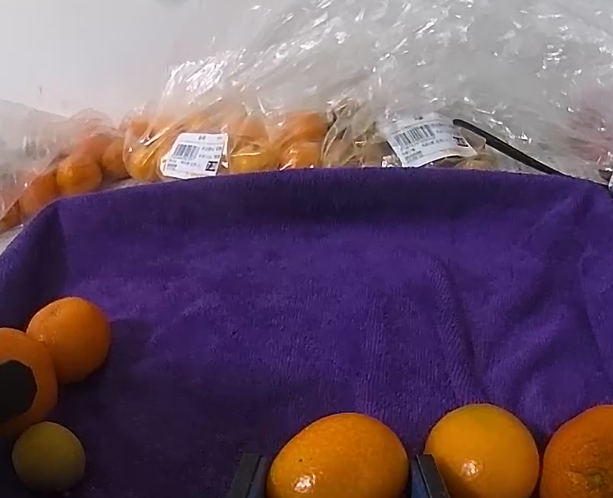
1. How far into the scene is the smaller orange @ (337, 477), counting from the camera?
9.4 centimeters.
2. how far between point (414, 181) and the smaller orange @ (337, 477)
16.9 centimeters.
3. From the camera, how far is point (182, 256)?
25.1 centimeters.
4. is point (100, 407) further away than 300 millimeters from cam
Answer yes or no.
No.
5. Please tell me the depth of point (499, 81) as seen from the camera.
29.4 centimeters.
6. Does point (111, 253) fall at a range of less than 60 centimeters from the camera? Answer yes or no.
Yes.
